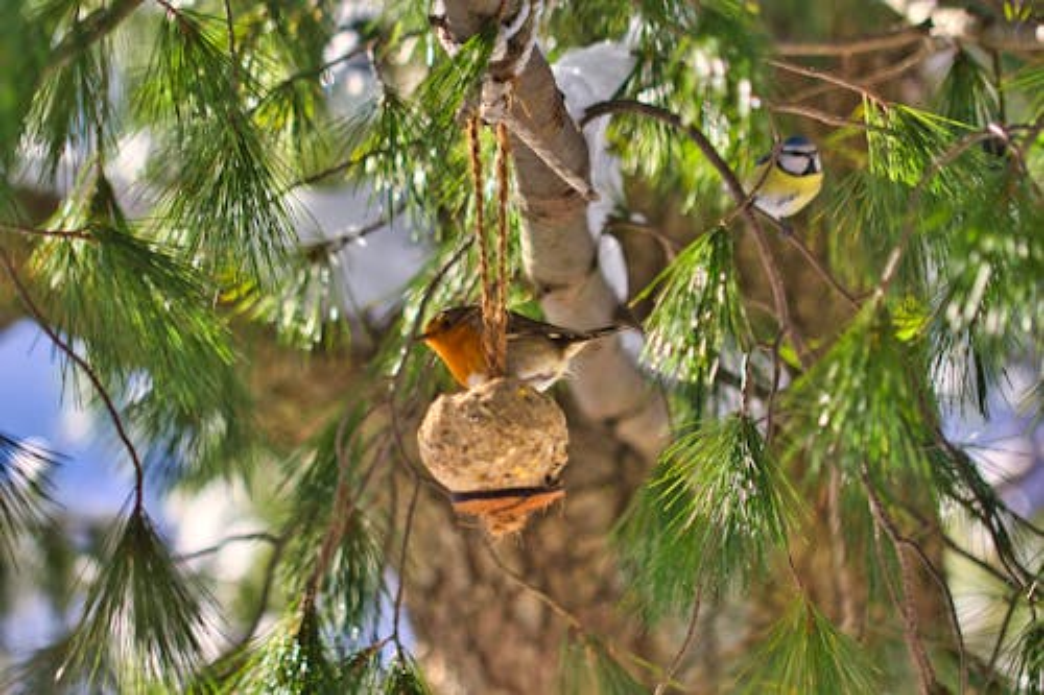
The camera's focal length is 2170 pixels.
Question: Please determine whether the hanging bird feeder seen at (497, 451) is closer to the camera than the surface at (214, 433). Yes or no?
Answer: Yes

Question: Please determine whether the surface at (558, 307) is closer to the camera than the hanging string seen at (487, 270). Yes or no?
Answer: No

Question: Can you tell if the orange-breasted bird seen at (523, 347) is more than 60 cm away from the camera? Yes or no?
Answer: Yes

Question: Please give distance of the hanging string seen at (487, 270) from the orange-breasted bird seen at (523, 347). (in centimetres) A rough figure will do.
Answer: 11 cm

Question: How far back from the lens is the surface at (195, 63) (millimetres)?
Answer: 1405 mm

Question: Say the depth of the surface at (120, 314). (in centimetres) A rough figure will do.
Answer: 142 cm

